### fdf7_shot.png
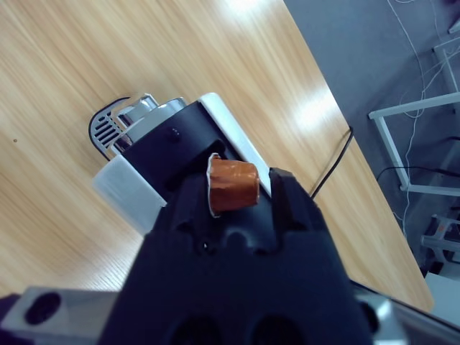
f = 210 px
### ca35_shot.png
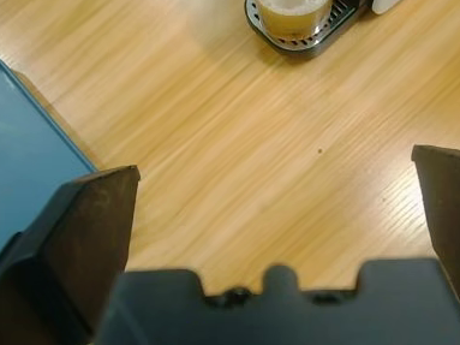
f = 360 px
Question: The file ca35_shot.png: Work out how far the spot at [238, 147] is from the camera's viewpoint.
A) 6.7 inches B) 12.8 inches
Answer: B

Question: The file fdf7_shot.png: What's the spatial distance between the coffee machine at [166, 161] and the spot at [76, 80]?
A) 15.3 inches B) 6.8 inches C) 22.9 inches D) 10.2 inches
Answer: D

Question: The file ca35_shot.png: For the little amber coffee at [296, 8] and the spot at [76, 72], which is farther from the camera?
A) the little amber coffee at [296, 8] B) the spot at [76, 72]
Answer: B

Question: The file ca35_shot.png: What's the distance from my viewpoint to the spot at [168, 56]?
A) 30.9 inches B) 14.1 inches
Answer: B

